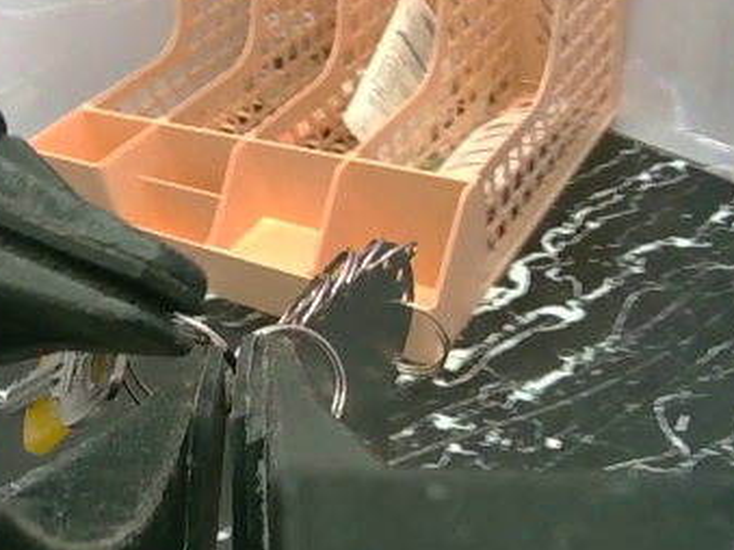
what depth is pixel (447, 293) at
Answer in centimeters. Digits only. 48.6
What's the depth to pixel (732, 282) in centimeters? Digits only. 52.5
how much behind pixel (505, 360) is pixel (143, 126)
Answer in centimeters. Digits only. 10.0
